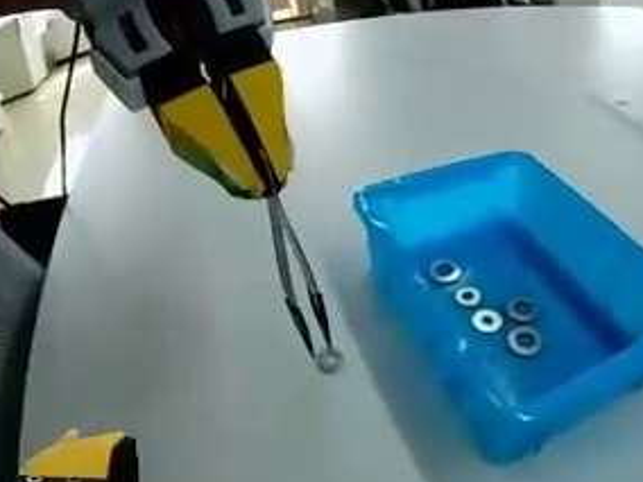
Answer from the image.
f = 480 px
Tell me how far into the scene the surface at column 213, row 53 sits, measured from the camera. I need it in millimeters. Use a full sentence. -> From the viewpoint of this photo, the surface at column 213, row 53 is 177 mm away.
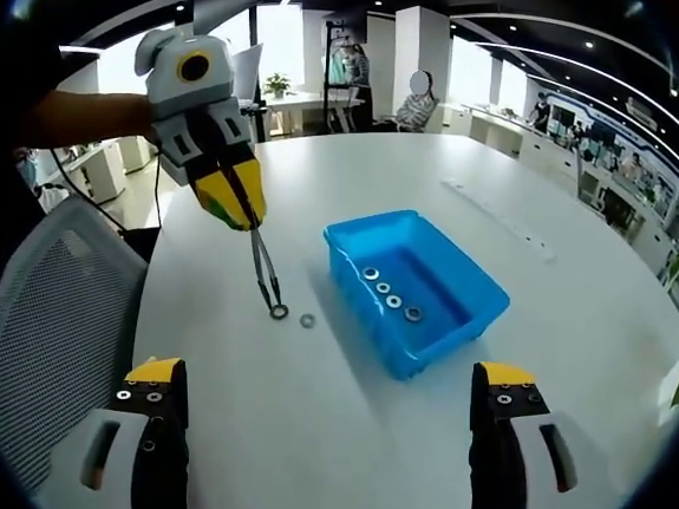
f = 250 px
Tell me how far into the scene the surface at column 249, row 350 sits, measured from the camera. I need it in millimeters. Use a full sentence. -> From the viewpoint of this photo, the surface at column 249, row 350 is 204 mm away.
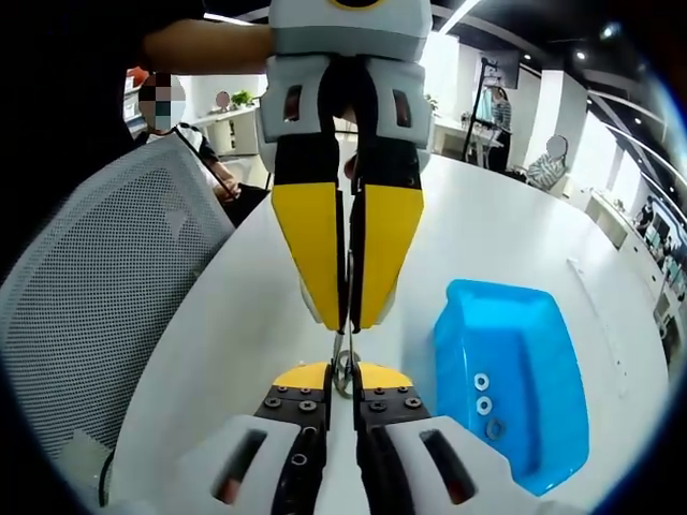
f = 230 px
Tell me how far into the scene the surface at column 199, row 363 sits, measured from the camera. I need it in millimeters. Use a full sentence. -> From the viewpoint of this photo, the surface at column 199, row 363 is 143 mm away.
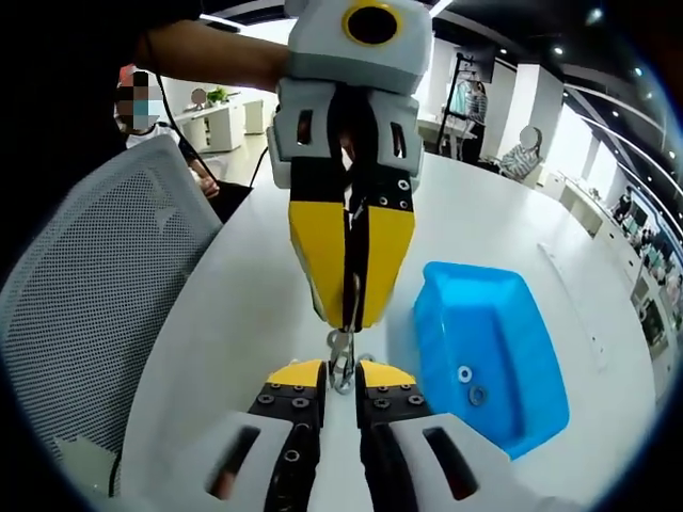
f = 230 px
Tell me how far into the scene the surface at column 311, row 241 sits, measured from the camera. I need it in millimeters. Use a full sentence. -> From the viewpoint of this photo, the surface at column 311, row 241 is 79 mm away.
